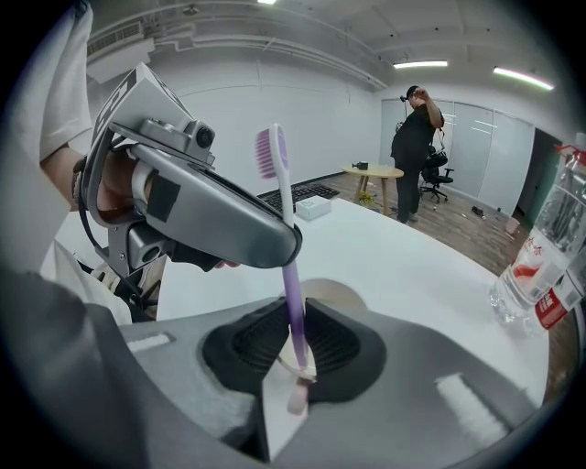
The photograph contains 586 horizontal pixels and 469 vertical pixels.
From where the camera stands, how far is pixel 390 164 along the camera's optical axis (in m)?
3.61

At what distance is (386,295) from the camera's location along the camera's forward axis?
17.7cm

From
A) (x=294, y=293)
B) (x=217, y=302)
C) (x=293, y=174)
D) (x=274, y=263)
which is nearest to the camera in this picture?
(x=274, y=263)

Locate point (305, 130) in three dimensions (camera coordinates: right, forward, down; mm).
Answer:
(153, 2507, -2121)

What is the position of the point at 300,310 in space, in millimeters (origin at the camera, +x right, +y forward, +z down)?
(2, 95, 59)

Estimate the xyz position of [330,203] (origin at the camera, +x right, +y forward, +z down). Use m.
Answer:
(0.091, 0.380, -0.078)

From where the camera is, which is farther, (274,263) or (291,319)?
(291,319)

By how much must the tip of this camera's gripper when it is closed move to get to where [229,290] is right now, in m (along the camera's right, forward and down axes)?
(-0.112, 0.107, 0.051)

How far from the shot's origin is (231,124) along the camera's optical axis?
5.914 feet

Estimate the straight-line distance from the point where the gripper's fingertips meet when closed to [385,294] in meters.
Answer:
0.16

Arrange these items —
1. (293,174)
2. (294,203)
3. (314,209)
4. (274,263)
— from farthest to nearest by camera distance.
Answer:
(293,174)
(294,203)
(314,209)
(274,263)

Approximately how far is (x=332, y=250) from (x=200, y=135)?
0.869ft

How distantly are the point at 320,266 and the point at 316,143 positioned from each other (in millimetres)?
3268

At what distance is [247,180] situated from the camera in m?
2.42

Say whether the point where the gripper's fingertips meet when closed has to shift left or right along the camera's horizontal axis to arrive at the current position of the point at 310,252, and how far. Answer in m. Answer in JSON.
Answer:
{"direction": "right", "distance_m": 0.033}

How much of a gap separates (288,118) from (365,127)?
98.25 inches

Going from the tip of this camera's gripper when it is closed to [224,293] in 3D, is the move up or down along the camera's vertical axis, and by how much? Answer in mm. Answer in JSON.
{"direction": "down", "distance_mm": 55}

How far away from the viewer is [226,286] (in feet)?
0.72

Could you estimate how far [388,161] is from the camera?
3.64 meters

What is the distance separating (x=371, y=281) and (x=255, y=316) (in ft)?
0.66

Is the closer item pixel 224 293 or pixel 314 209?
pixel 224 293

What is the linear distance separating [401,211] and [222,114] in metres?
2.94

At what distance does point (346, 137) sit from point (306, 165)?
4.779 ft

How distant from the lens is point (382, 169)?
1.08 metres

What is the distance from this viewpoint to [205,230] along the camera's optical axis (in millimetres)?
53

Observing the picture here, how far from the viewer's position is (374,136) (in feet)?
11.54

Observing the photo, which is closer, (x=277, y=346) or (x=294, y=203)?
(x=277, y=346)
